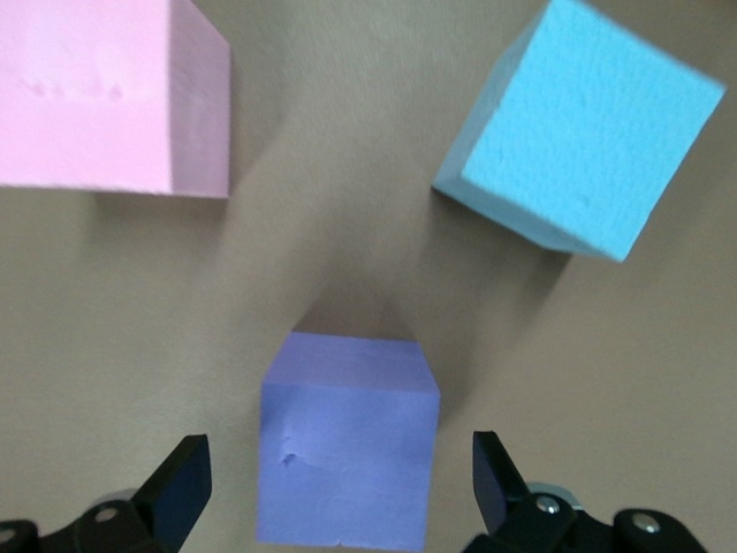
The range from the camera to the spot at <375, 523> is 0.15m.
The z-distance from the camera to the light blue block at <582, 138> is 0.13m.
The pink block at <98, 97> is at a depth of 0.13m.
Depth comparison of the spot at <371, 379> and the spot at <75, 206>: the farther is the spot at <75, 206>.
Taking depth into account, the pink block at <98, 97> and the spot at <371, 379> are 0.12m apart.
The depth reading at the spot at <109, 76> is 0.13m.
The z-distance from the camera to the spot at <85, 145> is 0.13m.
